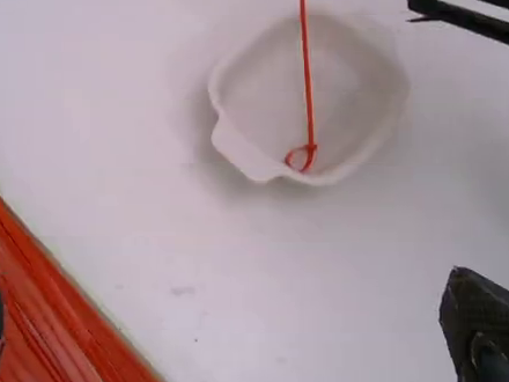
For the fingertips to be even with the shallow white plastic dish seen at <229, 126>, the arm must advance 242 millimetres.
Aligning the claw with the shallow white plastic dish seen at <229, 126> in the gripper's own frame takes 6 millimetres to the right and 77 millimetres down.
